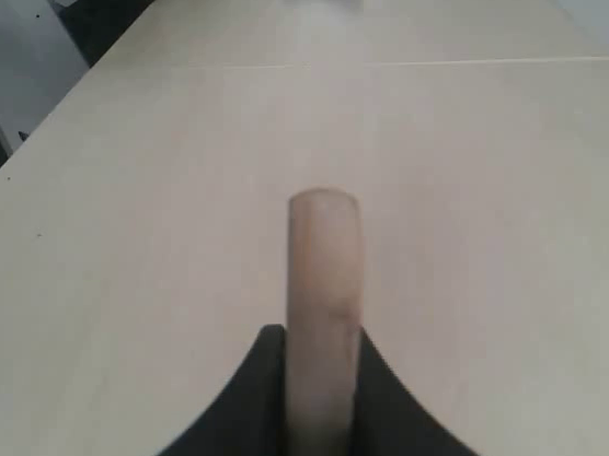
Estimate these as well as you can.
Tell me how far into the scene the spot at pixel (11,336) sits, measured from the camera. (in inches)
About 15.2 in from the camera.
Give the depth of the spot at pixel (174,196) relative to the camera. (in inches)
The depth is 20.0 in.
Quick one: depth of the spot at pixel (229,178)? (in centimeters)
It's 52.5 cm away.
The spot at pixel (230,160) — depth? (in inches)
Looks like 21.7 in.
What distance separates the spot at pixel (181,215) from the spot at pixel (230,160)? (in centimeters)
The distance is about 9.6 cm.
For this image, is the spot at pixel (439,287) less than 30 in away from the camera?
yes
